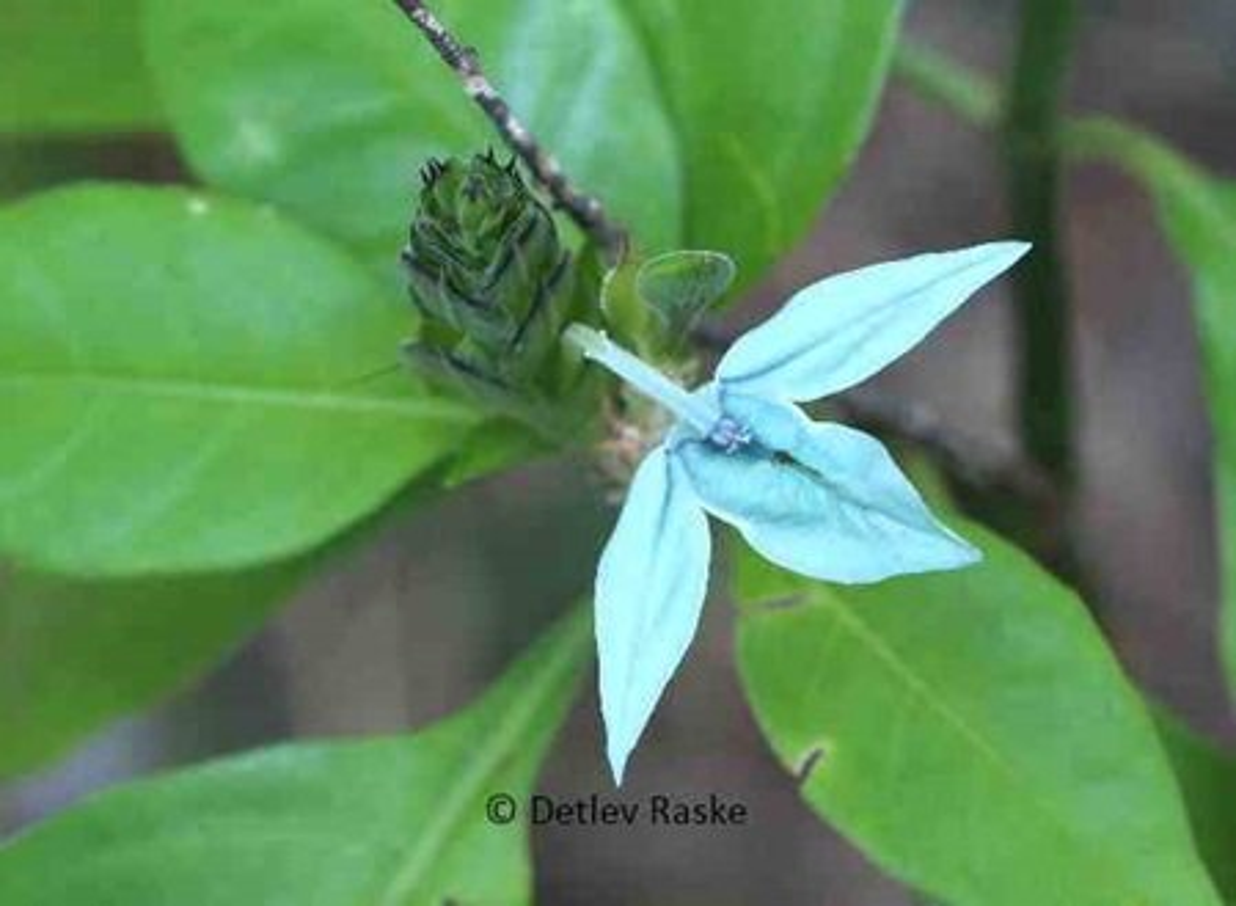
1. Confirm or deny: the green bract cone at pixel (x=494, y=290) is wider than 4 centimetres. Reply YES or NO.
NO
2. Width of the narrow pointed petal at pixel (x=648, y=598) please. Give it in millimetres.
10 millimetres
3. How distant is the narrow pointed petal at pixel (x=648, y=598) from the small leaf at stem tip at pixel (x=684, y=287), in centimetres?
3.5 centimetres
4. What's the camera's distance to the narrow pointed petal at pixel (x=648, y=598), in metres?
0.343 metres
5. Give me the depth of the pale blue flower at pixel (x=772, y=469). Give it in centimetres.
34.9 centimetres
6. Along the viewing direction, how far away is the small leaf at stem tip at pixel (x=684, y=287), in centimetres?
36.2 centimetres
